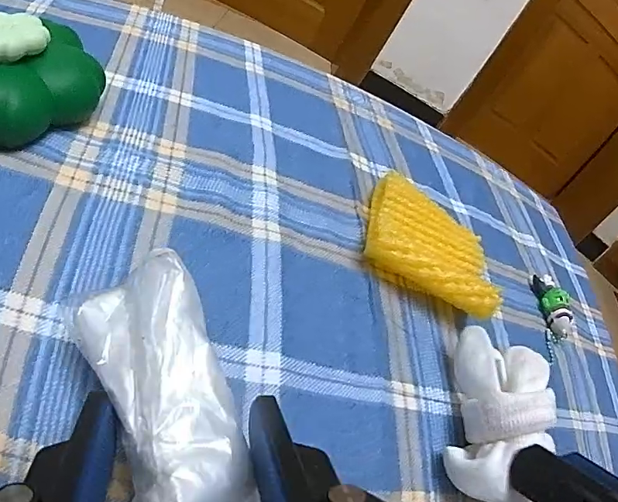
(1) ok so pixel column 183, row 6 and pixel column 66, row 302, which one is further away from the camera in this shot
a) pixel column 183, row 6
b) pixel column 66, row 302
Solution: a) pixel column 183, row 6
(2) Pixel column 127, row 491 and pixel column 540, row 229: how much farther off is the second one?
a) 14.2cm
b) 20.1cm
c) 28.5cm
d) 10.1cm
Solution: c) 28.5cm
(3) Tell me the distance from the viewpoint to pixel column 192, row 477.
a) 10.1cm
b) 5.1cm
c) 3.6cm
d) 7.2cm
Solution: a) 10.1cm
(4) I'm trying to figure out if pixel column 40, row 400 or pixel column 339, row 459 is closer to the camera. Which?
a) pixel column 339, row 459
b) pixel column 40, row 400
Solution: b) pixel column 40, row 400
